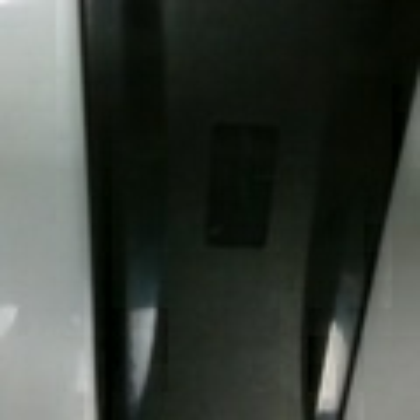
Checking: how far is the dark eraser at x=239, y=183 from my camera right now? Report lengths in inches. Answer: ~3.3 in
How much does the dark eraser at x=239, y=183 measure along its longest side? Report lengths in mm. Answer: ~20 mm
